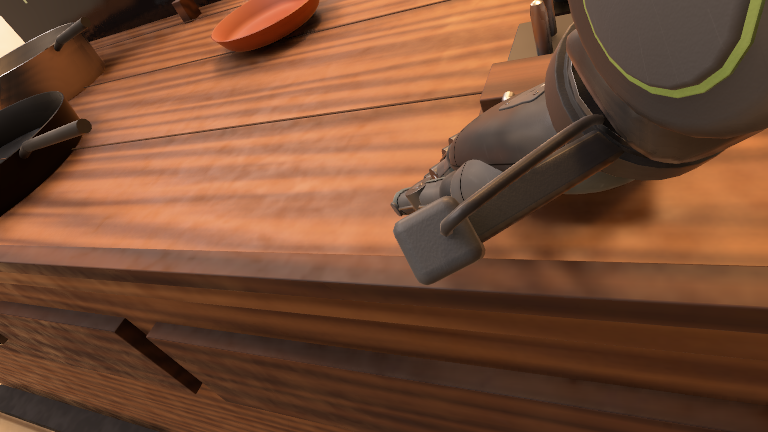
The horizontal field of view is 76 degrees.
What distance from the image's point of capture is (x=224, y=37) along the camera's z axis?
1006 mm

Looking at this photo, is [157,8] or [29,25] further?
[29,25]

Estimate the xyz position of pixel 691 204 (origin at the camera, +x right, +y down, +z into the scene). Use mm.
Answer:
(222, -8, 355)

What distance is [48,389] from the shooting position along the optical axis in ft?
5.269

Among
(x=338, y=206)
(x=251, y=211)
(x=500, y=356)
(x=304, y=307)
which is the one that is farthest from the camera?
(x=251, y=211)

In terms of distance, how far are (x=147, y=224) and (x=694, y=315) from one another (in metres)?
0.599

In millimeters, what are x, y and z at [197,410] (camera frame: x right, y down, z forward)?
(-404, 421, 1065)

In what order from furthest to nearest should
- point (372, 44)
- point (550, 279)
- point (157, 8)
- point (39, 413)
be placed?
point (39, 413) > point (157, 8) > point (372, 44) > point (550, 279)

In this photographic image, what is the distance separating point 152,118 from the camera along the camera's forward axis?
913 millimetres

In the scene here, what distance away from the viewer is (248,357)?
600 mm

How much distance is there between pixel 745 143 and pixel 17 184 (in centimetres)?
102.0

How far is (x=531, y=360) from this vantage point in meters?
0.429

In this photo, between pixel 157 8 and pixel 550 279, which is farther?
pixel 157 8

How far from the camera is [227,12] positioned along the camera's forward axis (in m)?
1.278

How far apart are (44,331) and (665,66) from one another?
3.391ft

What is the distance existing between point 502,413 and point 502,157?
337 millimetres

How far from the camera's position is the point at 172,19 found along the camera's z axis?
4.819 feet

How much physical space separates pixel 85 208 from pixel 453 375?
603mm

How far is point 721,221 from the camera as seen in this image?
13.26 inches

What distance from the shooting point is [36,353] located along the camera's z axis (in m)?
1.051

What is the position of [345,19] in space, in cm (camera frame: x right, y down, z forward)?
(-7.1, -36.2, 90.6)

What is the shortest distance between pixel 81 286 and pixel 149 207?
0.451ft

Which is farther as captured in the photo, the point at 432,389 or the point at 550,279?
the point at 432,389
